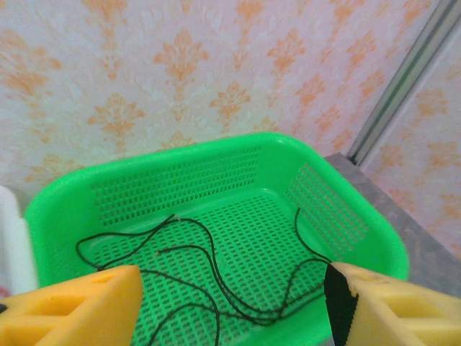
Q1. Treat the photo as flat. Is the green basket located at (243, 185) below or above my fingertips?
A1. Above

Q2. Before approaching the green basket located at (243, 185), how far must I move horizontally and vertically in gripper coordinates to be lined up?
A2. Right: 2.1cm; down: 14.7cm

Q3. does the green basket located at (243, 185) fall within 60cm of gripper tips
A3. Yes

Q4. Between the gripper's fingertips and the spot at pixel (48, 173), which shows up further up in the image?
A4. The spot at pixel (48, 173)

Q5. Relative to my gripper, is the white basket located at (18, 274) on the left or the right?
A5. Left

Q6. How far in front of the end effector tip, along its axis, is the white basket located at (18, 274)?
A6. 9.6cm

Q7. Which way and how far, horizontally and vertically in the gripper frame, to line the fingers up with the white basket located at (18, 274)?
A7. Left: 17.0cm; down: 9.9cm

